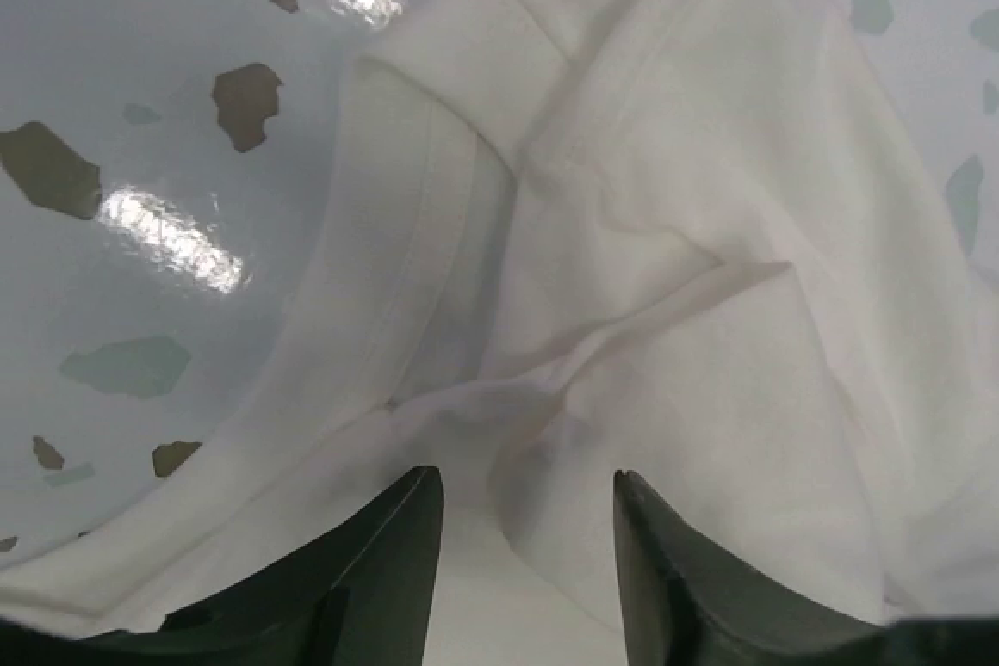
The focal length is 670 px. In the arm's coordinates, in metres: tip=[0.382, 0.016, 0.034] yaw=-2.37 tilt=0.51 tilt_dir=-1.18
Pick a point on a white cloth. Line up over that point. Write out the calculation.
White cloth: pixel (744, 315)
Spot straight below the gripper: (515, 453)
Gap right in the image ≈ 0.053 m
Gap up in the image ≈ 0.033 m
Image right, in the arm's axes = (cos(yaw), sin(yaw)) = (cos(-2.37), sin(-2.37)) = (-0.717, -0.697)
Image up, in the arm's axes = (-sin(yaw), cos(yaw)) = (0.697, -0.717)
Move = gap right × image right + gap up × image up = 0.053 × (-0.717, -0.697) + 0.033 × (0.697, -0.717) = (-0.015, -0.061) m
New position = tip + move = (0.382, 0.016) + (-0.015, -0.061) = (0.367, -0.045) m
Distance to move = √((-0.015)² + (-0.061)²) = 0.063 m
Lined up to begin with (within 0.02 m)? 0.063 ≥ 0.02, so no
